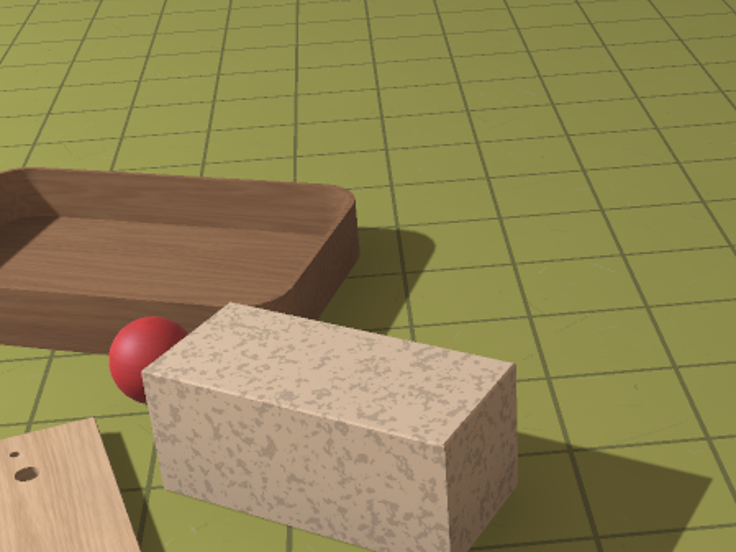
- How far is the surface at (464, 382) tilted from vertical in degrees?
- Roughly 90°
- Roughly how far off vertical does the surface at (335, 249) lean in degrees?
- Roughly 0°
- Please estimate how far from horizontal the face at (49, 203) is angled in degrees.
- Roughly 90°
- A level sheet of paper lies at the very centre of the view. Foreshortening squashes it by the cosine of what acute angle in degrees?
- Roughly 63°
